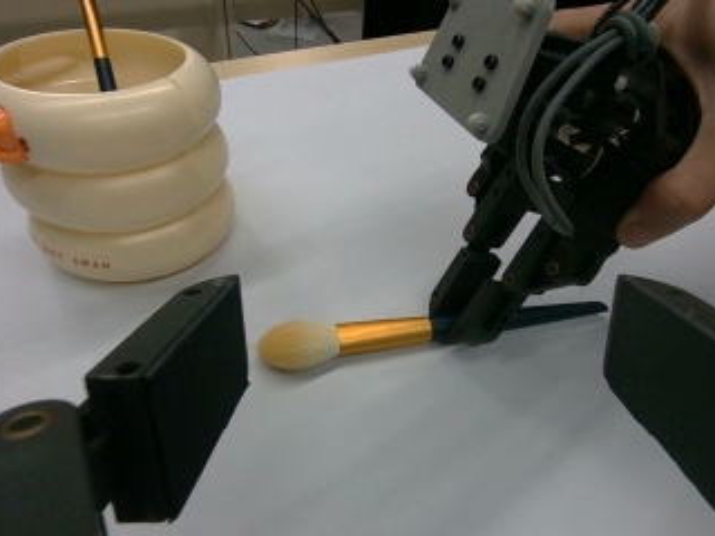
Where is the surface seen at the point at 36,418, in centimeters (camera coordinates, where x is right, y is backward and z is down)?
(-4.1, -6.4, 1.9)

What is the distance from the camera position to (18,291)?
251 millimetres

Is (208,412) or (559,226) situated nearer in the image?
(208,412)

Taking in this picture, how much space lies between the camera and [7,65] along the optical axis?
23.2 centimetres

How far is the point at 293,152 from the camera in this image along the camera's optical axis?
37.0cm

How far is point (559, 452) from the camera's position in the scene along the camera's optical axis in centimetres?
20.2

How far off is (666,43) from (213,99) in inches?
7.59

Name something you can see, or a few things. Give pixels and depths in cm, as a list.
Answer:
- brush [385, 336]: 22.8 cm
- white table [363, 168]: 36.1 cm
- cream holder [99, 152]: 20.3 cm

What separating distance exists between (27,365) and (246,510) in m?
0.12

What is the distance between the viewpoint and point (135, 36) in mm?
255

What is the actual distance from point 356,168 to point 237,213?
98mm

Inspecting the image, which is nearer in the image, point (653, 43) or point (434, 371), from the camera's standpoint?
point (653, 43)

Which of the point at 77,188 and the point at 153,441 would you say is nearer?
the point at 153,441

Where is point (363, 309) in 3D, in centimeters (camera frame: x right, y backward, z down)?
(0.3, -25.6, 2.2)

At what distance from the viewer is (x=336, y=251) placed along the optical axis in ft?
0.95

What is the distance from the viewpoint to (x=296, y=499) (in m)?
0.18

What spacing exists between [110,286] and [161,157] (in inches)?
3.16

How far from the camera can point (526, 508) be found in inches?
7.23
